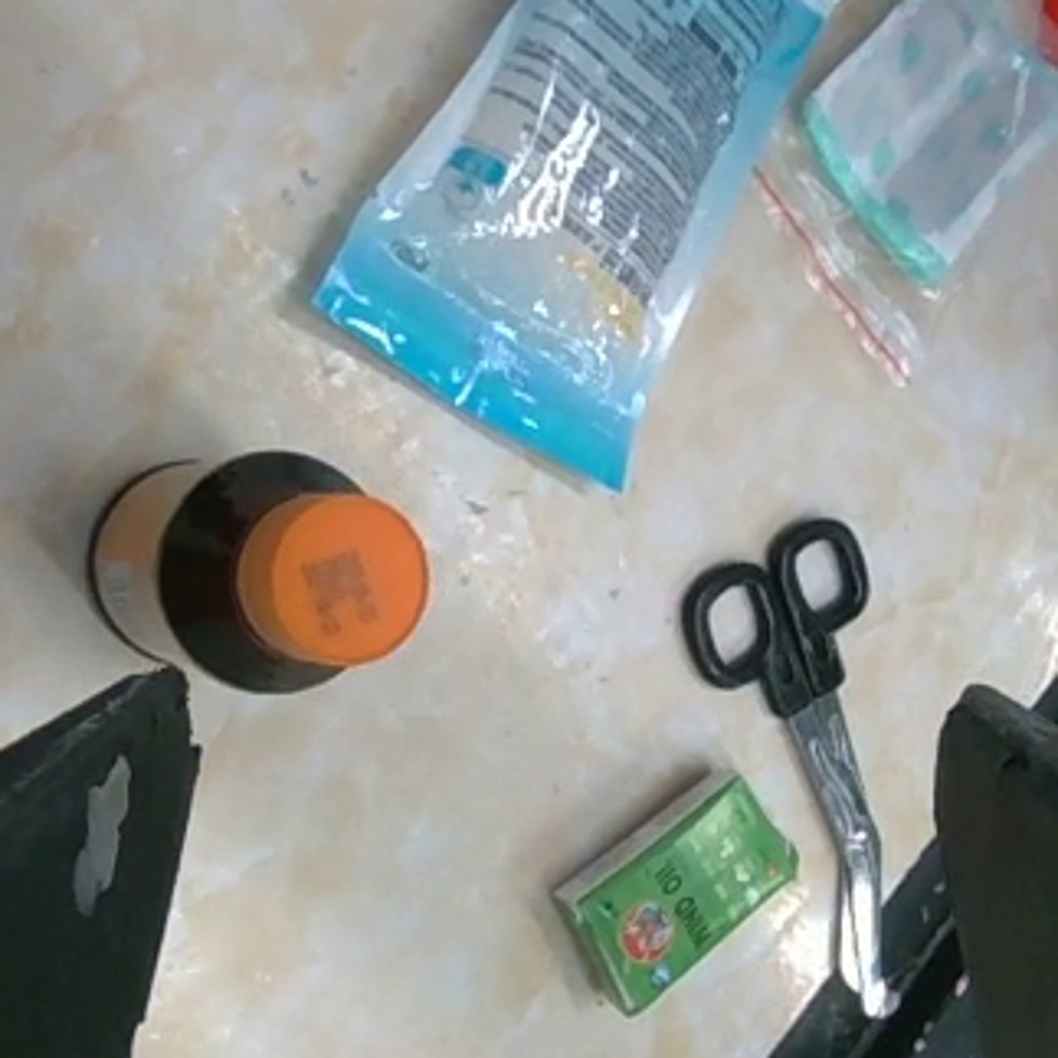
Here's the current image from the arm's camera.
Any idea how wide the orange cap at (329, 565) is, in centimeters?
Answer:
3 cm
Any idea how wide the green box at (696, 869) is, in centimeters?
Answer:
4 cm
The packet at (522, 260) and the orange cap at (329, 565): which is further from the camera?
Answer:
The packet
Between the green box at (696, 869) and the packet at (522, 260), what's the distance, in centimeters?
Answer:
16 cm
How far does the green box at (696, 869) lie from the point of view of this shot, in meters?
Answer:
0.36 m
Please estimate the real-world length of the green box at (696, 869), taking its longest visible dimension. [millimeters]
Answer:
61 mm
